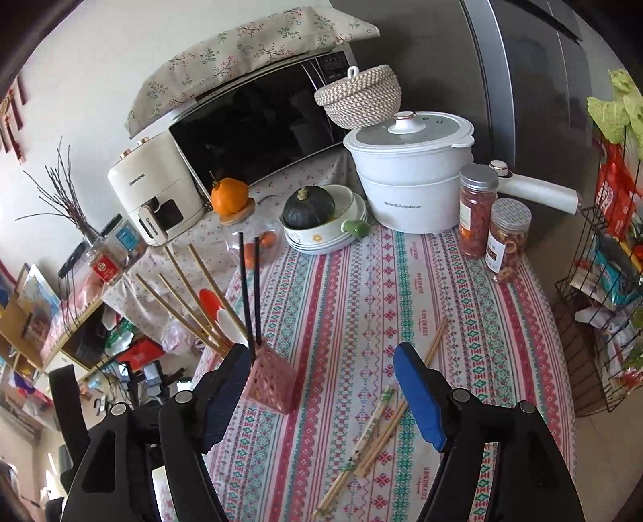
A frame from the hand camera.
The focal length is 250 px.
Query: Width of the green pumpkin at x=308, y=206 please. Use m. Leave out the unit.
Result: 0.11
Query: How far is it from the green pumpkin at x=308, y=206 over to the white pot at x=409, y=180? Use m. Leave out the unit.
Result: 0.18
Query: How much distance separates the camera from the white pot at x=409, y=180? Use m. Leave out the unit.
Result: 0.33
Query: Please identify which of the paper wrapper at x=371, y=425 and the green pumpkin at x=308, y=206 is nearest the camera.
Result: paper wrapper
